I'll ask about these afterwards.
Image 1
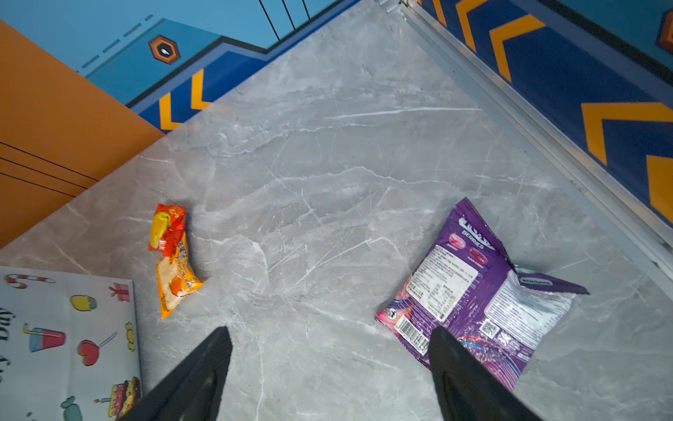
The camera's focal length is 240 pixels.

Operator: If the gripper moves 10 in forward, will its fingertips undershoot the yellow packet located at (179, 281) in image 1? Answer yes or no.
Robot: no
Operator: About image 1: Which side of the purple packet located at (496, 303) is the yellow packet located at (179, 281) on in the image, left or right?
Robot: left
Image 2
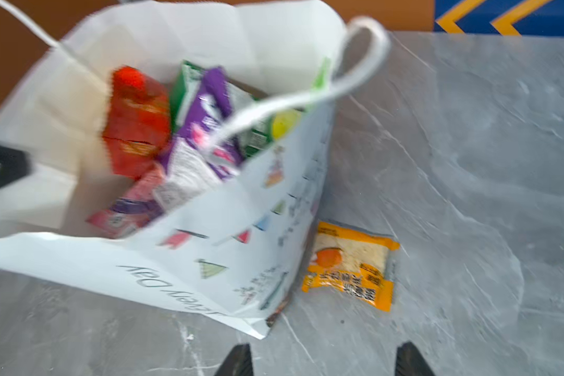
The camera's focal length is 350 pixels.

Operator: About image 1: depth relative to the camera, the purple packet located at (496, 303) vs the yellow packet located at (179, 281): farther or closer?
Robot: closer
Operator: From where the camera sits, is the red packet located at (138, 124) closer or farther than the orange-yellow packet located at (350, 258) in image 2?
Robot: closer
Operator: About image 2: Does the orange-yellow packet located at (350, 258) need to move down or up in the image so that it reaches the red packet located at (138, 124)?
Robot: up
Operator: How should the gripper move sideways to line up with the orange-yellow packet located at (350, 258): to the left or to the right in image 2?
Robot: right
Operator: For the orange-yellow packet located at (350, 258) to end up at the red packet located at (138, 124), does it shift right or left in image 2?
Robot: left
